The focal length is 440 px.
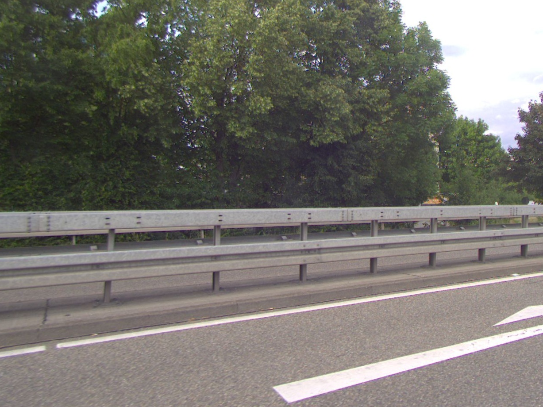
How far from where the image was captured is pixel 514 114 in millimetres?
31478

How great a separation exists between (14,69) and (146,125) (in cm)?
442

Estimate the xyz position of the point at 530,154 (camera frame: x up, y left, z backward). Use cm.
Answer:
(321, -1760, -2802)

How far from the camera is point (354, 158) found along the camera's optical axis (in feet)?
69.1

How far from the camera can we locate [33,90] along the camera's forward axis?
14.5 metres

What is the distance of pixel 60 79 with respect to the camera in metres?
16.1

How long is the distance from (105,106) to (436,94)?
1372 centimetres

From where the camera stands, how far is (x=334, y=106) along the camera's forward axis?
55.2 feet

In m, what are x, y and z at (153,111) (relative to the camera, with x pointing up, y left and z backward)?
(3.53, 4.64, -17.65)

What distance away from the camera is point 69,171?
16399mm

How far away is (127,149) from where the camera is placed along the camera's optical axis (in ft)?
57.1

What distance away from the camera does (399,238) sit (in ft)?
22.1

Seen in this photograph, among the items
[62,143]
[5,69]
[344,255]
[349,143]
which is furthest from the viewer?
[349,143]

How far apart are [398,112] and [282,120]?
21.6 ft

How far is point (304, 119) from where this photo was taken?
20124 mm

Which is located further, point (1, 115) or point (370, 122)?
point (370, 122)

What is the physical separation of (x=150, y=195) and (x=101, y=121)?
3.28 metres

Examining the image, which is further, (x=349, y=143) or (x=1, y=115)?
(x=349, y=143)

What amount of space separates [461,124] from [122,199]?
4935 centimetres

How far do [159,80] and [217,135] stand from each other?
4052 millimetres

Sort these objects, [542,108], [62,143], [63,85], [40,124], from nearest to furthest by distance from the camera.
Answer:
[63,85] < [40,124] < [62,143] < [542,108]

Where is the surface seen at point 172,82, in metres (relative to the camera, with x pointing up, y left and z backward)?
(4.58, 3.84, -17.26)

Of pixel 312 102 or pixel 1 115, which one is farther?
pixel 312 102
